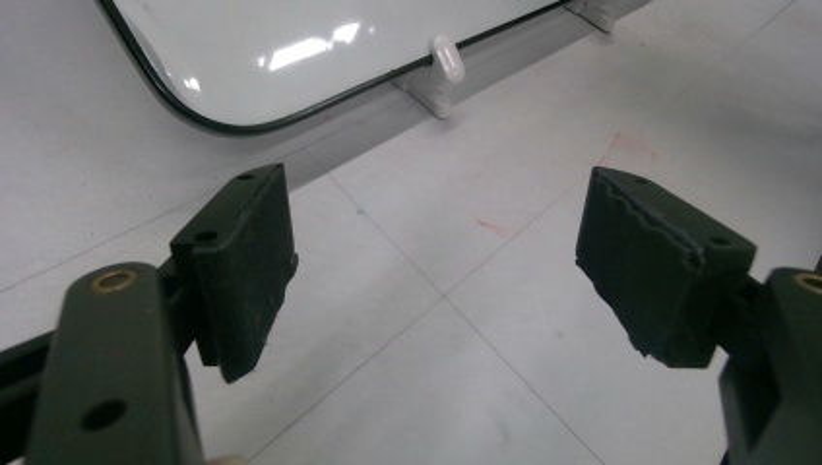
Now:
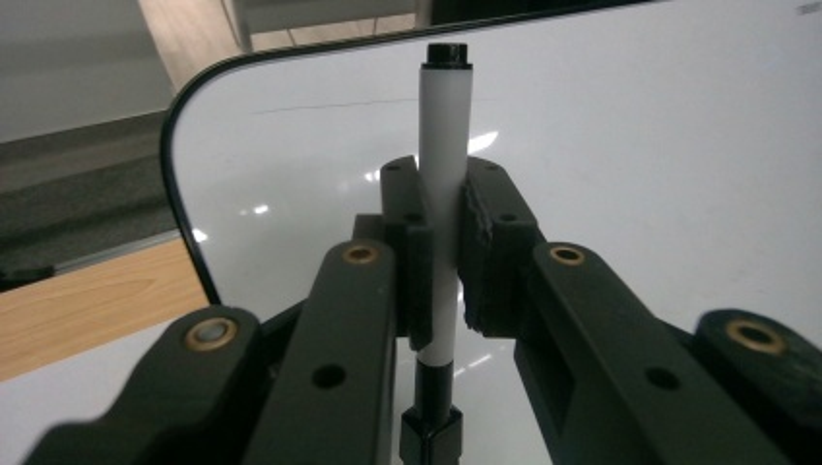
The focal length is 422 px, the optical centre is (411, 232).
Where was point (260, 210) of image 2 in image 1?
out of view
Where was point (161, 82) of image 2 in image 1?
out of view
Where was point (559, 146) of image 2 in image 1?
out of view
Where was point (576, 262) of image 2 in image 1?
on the gripper
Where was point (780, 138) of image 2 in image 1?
out of view
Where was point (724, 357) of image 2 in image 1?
on the gripper
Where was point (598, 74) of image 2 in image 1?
out of view
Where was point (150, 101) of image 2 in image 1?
out of view
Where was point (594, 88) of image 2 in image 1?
out of view
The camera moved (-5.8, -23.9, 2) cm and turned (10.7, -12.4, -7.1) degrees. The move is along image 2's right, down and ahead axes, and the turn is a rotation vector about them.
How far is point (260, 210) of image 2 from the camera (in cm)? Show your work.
Match in image 1: out of view, so can't triangulate
Estimated depth ~ 12.8 cm
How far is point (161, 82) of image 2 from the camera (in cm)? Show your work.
Match in image 1: out of view, so can't triangulate
Estimated depth ~ 135.8 cm
